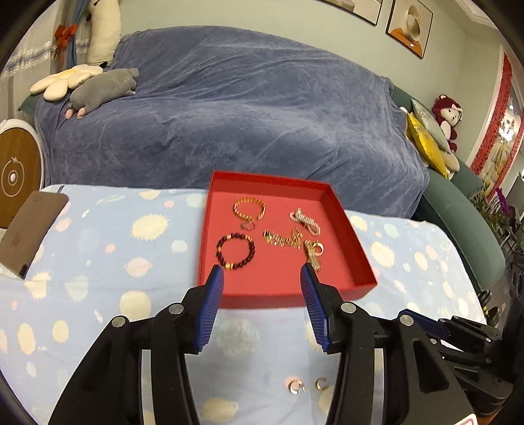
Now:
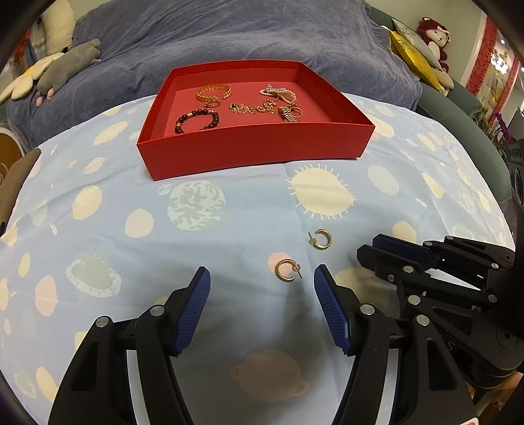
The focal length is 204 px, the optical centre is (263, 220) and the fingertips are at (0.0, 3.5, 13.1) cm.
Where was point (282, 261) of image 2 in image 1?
[293, 380]
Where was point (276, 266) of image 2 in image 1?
[289, 384]
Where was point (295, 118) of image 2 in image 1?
[317, 257]
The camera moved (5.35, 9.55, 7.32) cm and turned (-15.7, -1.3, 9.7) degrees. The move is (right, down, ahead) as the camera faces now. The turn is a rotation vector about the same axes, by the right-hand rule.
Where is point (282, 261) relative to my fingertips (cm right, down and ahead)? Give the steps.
Same point in image 1: (293, 380)
Lens distortion: too large to triangulate
Estimated depth ≈ 15.1 cm
Right of the camera = (x − centre x) × depth ÷ focal length = (282 − 263) × 15.1 ÷ 204 = 1.4 cm
Down from the camera = (y − centre y) × depth ÷ focal length = (261 − 220) × 15.1 ÷ 204 = 3.0 cm
Offset = (right, down, depth) − fingertips = (1.4, 3.0, 15.1) − (0.0, 3.5, 13.1) = (1.4, -0.5, 2.0) cm
If I closed now, would that point be between the fingertips? no
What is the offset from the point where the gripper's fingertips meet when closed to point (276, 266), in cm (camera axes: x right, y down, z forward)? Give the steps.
Same point in image 1: (289, 384)
Lens distortion: too large to triangulate
Estimated depth ≈ 15.0 cm
Right of the camera = (x − centre x) × depth ÷ focal length = (276 − 263) × 15.0 ÷ 204 = 1.0 cm
Down from the camera = (y − centre y) × depth ÷ focal length = (266 − 220) × 15.0 ÷ 204 = 3.4 cm
Offset = (right, down, depth) − fingertips = (1.0, 3.4, 15.0) − (0.0, 3.5, 13.1) = (1.0, -0.1, 1.9) cm
If I closed now, would that point be between the fingertips? no
